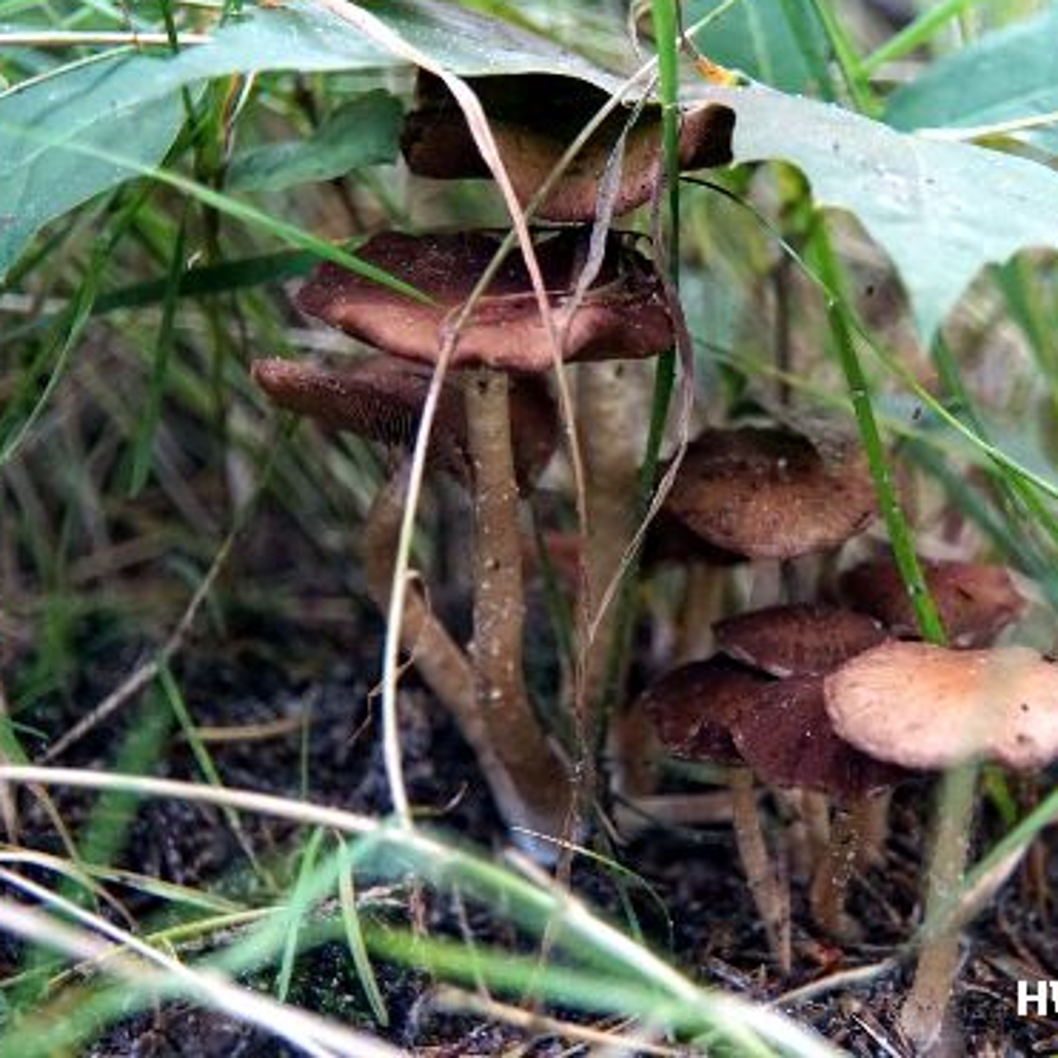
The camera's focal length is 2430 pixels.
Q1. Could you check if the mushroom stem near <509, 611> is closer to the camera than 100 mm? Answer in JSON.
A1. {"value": false}

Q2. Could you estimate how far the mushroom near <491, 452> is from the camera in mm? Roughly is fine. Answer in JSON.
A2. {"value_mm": 277}

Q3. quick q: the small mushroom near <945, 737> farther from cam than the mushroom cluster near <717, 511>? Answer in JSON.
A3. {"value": false}

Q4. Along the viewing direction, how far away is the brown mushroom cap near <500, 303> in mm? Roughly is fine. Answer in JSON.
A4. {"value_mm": 253}

